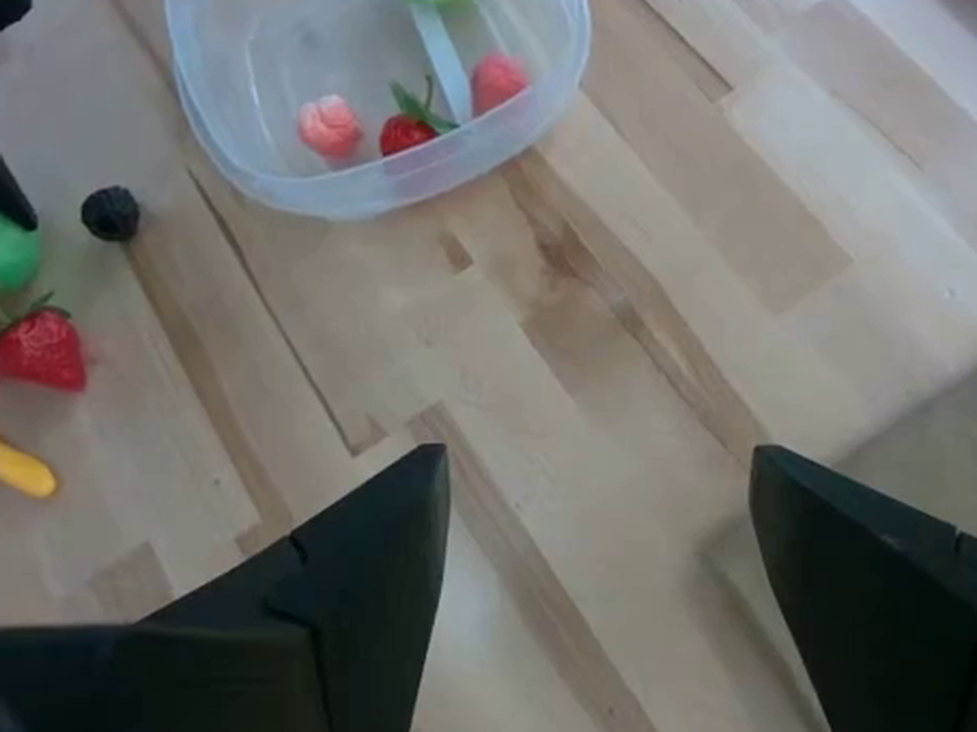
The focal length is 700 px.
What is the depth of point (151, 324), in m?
0.31
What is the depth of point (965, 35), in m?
0.33
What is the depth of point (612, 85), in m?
0.33
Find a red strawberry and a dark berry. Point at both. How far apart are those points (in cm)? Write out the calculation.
Red strawberry: at (35, 347), depth: about 28.6 cm
Dark berry: at (108, 207), depth: about 31.2 cm
Gap in the image plane: about 6.5 cm
Depth gap = 31.2 - 28.6 = 2.6 cm
Distance = sqrt(gap in the image plane^2 + depth gap^2) = sqrt(6.5^2 + 2.6^2) = 7.0 cm
